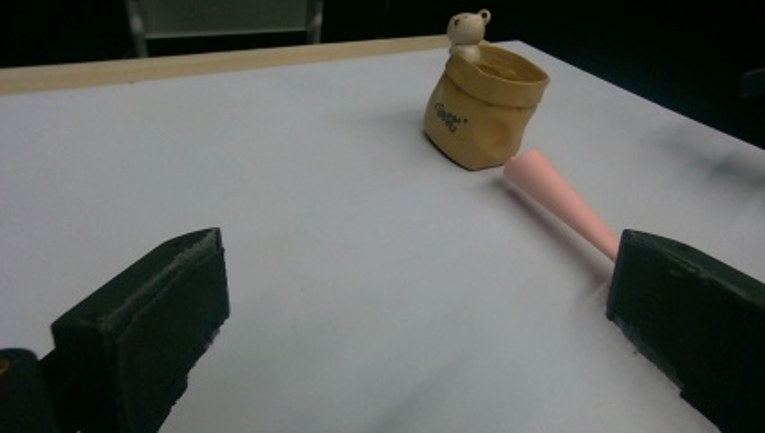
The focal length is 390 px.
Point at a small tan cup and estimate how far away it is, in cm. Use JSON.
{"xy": [488, 92], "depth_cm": 27.7}
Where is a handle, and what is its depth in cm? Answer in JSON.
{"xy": [533, 174], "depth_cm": 27.8}
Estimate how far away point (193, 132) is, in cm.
28.6
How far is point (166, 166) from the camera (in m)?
0.252
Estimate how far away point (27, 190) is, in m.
0.215
